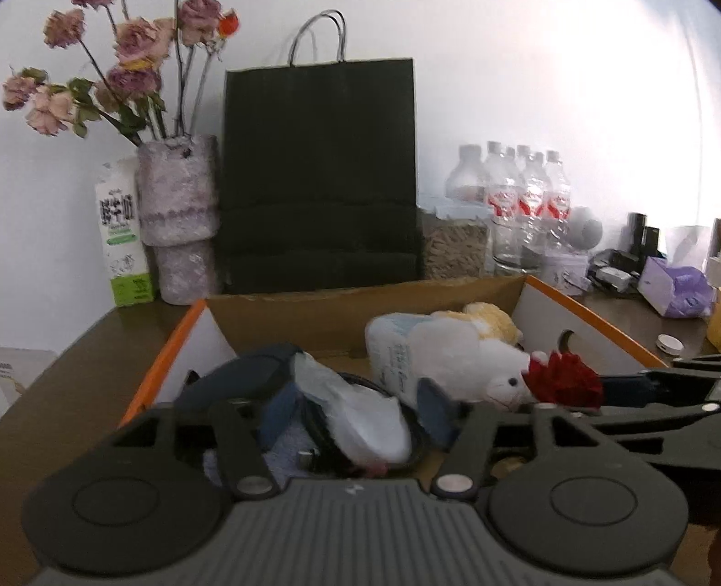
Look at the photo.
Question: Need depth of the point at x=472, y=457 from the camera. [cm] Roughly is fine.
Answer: About 7 cm.

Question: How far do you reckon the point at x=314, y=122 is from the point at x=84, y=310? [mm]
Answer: About 529 mm.

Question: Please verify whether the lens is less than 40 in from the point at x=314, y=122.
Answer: Yes.

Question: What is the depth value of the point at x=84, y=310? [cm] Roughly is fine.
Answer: About 48 cm.

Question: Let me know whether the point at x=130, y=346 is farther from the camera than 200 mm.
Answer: Yes.

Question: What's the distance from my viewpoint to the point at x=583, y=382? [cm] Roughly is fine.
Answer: About 15 cm.

